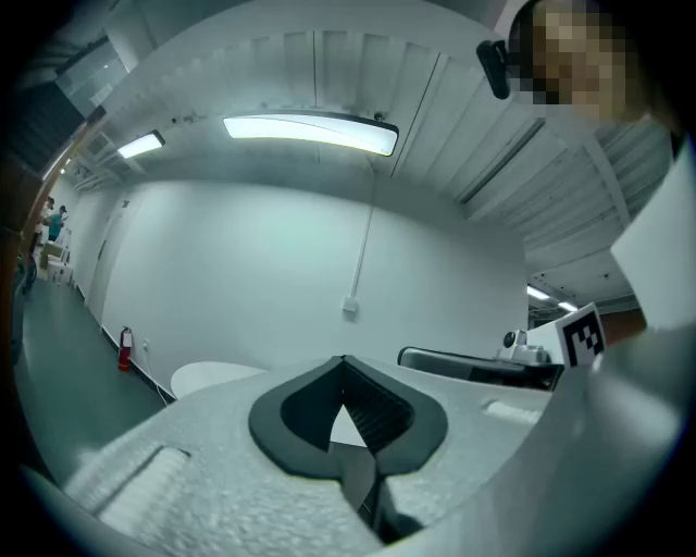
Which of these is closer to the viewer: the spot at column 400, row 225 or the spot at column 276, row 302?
the spot at column 276, row 302
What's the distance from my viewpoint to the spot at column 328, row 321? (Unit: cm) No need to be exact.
109 cm
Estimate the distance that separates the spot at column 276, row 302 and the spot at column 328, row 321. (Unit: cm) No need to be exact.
39 cm
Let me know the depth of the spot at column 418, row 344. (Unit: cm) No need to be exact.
109 cm
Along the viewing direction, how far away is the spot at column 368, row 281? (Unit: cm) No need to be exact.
118 cm
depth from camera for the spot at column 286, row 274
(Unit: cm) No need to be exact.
114 cm
